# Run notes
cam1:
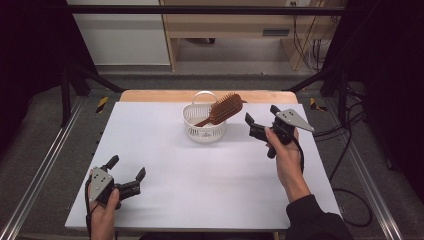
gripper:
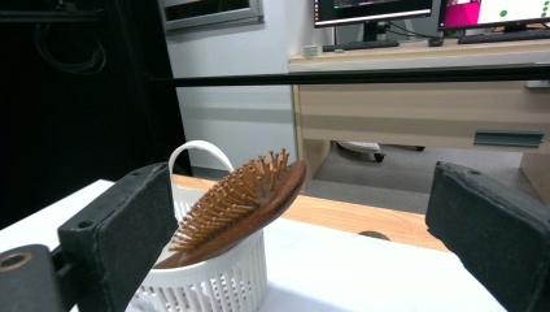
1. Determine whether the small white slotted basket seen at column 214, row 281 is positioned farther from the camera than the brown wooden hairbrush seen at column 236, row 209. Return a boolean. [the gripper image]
True
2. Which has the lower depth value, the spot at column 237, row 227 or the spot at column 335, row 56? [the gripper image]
The spot at column 237, row 227
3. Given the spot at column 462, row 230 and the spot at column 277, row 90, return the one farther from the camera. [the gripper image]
The spot at column 277, row 90
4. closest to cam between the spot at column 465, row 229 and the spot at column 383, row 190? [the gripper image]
The spot at column 465, row 229
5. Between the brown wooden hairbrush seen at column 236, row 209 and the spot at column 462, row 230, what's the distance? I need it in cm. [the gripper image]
Approx. 13.6 cm
